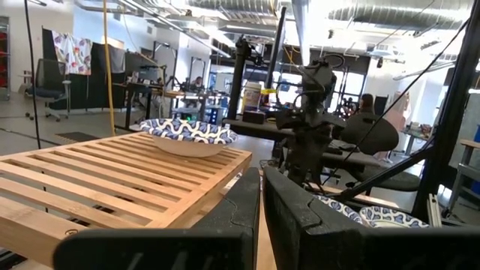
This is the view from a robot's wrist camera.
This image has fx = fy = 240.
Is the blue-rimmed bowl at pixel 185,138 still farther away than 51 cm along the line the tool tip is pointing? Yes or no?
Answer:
no
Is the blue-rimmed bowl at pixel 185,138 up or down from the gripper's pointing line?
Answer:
down
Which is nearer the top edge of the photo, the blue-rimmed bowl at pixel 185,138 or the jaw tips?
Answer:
the blue-rimmed bowl at pixel 185,138
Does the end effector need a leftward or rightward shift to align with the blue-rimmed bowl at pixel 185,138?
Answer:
left
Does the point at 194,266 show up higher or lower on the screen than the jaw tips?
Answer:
lower
